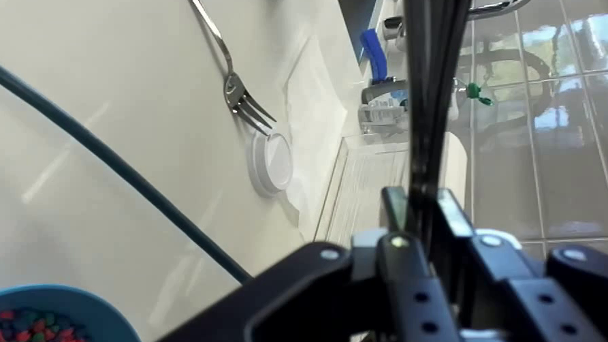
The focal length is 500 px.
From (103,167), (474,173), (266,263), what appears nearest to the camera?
(103,167)

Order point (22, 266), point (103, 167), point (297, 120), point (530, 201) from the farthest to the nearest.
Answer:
point (530, 201)
point (297, 120)
point (103, 167)
point (22, 266)

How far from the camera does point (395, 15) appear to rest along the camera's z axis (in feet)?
4.203

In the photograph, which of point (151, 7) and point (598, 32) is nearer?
point (151, 7)

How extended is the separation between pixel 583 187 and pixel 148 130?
0.702m

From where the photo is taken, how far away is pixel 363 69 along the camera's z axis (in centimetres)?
100.1

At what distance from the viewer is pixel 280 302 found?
0.101 meters

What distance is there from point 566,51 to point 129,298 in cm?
105.9

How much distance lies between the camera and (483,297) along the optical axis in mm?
111

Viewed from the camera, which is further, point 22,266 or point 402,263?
point 22,266

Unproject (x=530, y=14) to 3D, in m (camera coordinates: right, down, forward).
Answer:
(0.564, -0.390, 1.225)

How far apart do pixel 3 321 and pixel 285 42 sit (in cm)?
50.9

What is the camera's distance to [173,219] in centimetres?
31.8

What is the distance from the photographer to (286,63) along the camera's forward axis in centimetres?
67.5

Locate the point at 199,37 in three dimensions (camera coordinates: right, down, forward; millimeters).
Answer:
(-103, -132, 498)

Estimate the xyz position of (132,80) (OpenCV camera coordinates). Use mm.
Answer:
(-138, -74, 410)

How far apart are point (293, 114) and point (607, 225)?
0.502 meters

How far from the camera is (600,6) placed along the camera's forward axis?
46.14 inches

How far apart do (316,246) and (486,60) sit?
43.96 inches

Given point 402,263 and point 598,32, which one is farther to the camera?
point 598,32

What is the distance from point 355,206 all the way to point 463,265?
2.112ft

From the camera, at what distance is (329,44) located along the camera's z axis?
83.7cm

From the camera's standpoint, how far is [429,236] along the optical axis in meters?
0.149
